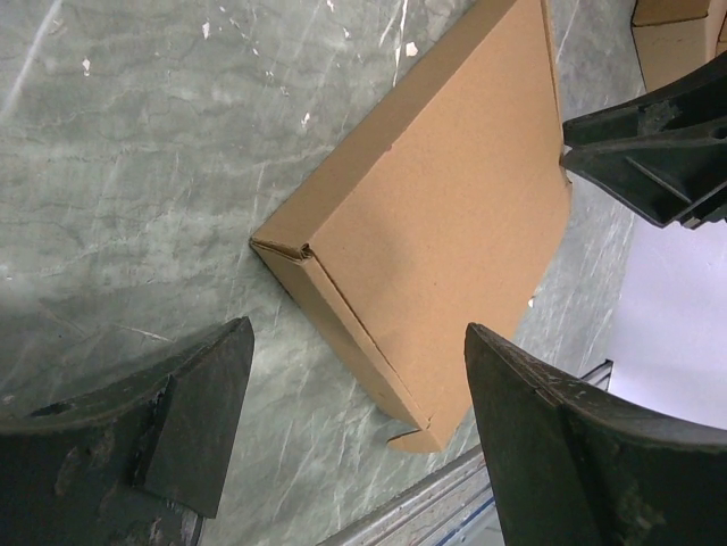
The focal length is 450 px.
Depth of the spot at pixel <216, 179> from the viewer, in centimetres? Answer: It's roughly 15.0 cm from the lens.
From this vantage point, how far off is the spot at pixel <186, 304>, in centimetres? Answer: The depth is 15.1 cm.
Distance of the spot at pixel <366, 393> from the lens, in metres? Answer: I'd say 0.238 m.
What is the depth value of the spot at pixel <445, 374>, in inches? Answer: 8.9 in, roughly.
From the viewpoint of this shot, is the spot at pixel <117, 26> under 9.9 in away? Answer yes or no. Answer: Yes
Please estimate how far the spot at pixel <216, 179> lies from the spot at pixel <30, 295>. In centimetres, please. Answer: My estimate is 6.3 cm.
